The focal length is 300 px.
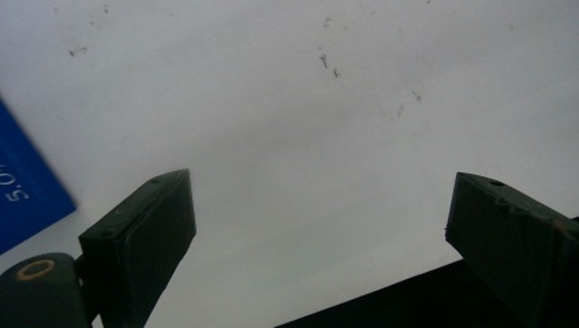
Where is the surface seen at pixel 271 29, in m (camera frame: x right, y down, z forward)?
(-0.011, -0.077, 0.168)

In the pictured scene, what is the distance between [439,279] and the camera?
0.225 metres

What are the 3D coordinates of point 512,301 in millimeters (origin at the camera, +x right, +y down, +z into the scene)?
(52, 32, 69)

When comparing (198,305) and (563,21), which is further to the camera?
(198,305)

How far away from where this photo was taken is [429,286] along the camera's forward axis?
227mm

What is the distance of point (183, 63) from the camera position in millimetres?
171

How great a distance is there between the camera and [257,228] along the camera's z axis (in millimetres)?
202

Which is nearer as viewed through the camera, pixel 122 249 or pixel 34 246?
pixel 122 249

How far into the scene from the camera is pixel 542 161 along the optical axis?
0.195 metres

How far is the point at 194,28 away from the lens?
0.546 ft

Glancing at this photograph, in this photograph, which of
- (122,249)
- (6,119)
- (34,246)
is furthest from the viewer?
(34,246)

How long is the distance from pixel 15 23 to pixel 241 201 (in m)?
0.160

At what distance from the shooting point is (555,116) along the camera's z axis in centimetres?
18.8

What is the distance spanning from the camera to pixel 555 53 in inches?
6.99

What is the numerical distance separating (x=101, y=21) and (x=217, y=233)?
0.470 feet

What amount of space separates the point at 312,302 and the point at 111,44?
214 millimetres

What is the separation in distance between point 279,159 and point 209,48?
0.077 meters

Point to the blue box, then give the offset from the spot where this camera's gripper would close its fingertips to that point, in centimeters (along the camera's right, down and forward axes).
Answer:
(23, 196), offset (-15.4, 1.0, 4.6)
